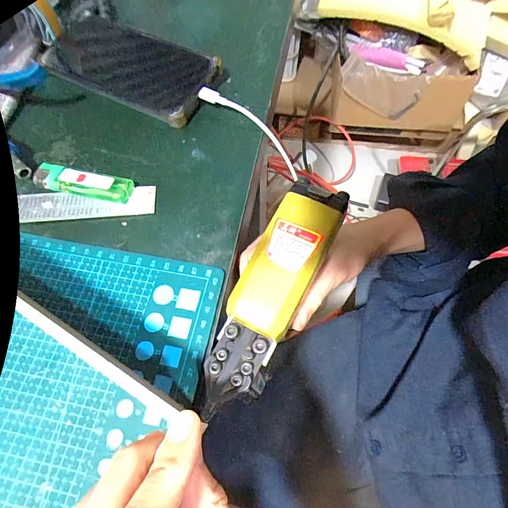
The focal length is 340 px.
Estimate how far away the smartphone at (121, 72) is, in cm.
32.8
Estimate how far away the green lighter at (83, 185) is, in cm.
26.9
